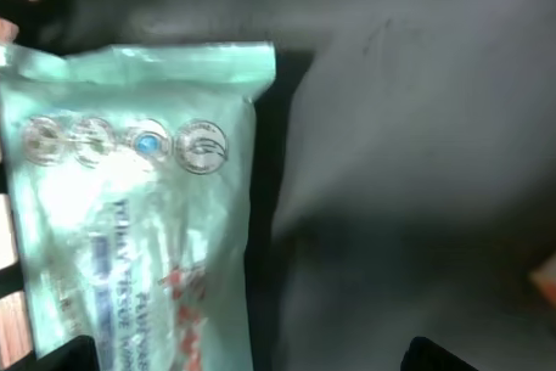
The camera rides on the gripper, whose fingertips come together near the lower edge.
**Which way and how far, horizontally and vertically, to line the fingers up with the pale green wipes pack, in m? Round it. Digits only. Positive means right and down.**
[-0.03, -0.03]

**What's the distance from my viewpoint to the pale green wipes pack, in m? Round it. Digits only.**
0.11

